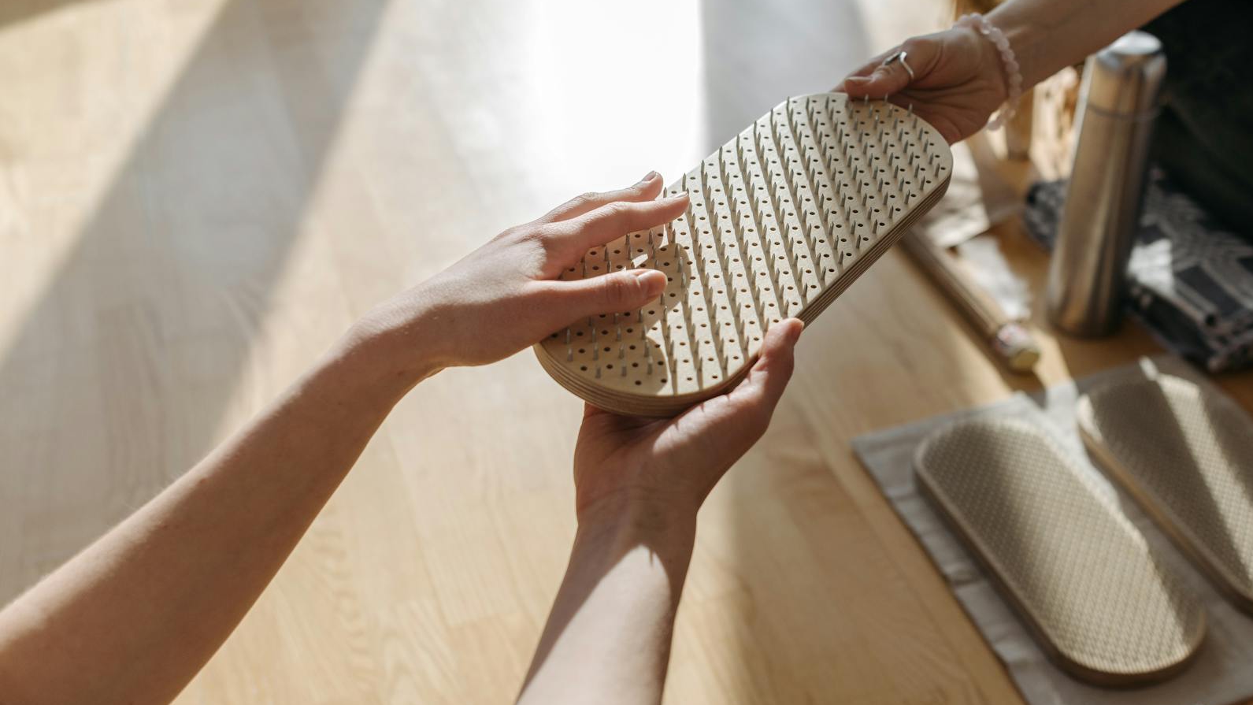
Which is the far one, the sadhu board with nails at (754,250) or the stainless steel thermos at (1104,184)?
The stainless steel thermos.
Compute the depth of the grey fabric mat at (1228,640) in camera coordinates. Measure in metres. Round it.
1.4 m.
